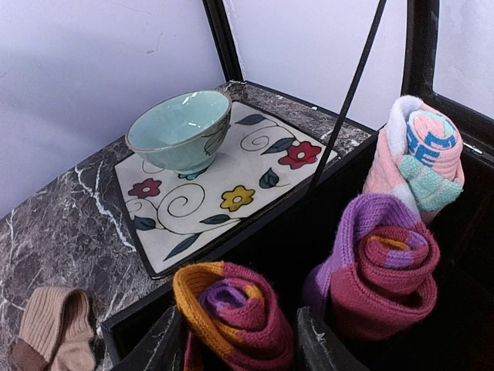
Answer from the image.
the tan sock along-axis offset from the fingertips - 3 cm.
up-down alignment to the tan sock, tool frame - Down 11 cm.
